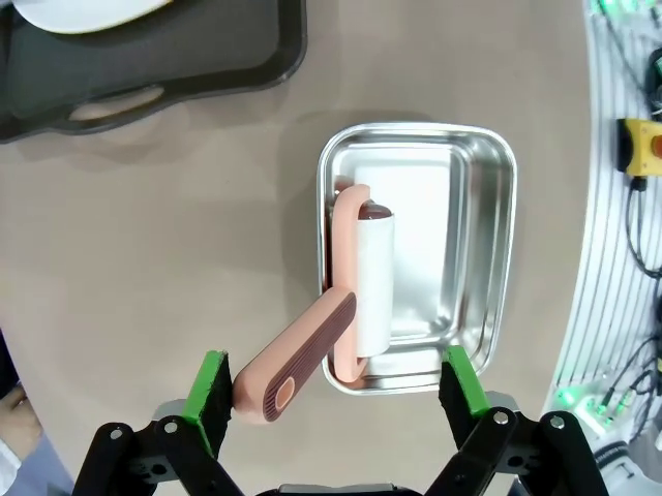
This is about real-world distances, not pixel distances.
Question: What distance is there between the point at (88, 22) and the point at (588, 482)? Reply in plain English.
Answer: The distance separating the point at (88, 22) and the point at (588, 482) is roughly 14.0 inches.

Question: How much distance separates the camera from the point at (447, 121)? Reply in plain English.
Answer: From the lens, the point at (447, 121) is about 10.2 inches away.

Question: What's nearer the camera in this picture, the point at (93, 90) or the point at (41, 351)? Reply in plain English.
Answer: In the comparison between the point at (93, 90) and the point at (41, 351), the closer to the camera is the point at (93, 90).

